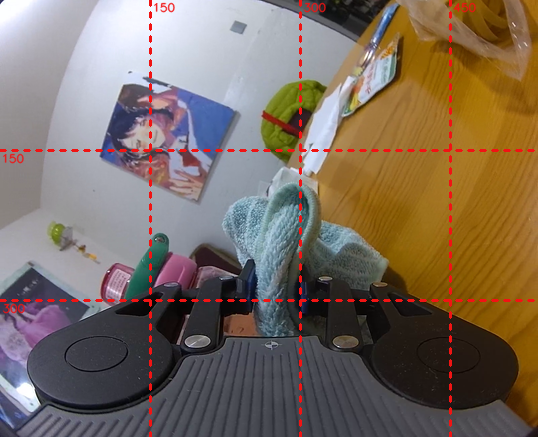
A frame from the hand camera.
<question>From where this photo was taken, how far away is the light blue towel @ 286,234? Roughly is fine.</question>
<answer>0.1 m.</answer>
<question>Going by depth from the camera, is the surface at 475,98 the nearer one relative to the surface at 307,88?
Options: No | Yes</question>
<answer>Yes</answer>
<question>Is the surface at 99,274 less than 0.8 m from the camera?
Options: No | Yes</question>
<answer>No</answer>
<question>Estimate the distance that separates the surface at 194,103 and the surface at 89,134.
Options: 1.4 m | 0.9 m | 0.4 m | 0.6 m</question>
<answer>0.9 m</answer>
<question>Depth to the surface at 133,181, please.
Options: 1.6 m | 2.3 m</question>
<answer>1.6 m</answer>
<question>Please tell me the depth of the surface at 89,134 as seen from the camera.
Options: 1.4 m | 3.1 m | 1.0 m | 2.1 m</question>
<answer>1.4 m</answer>
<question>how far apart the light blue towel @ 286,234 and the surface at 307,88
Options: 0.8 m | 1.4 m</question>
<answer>1.4 m</answer>
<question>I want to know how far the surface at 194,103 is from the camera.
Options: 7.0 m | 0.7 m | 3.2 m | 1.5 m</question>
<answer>1.5 m</answer>
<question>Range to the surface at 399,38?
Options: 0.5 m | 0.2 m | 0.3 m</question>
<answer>0.3 m</answer>
